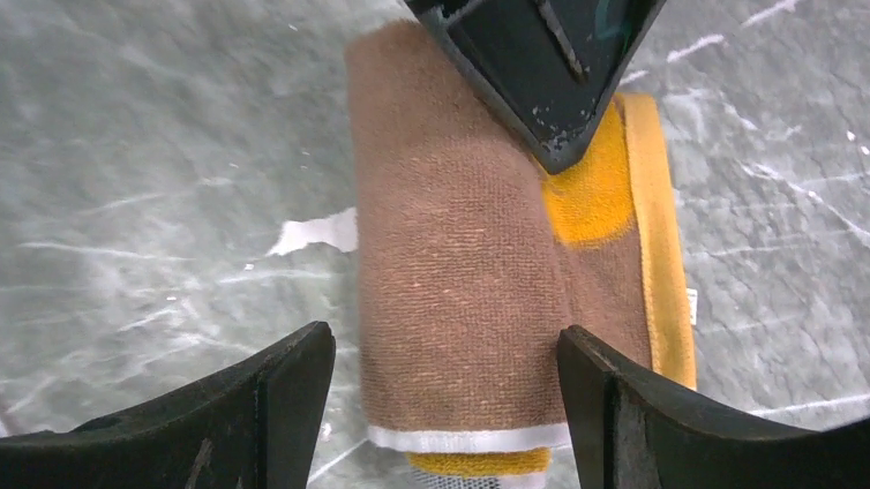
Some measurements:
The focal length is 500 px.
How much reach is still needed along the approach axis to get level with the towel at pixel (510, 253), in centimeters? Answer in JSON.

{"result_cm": 1.8}

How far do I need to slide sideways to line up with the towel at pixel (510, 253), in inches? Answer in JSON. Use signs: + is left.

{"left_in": -0.8}

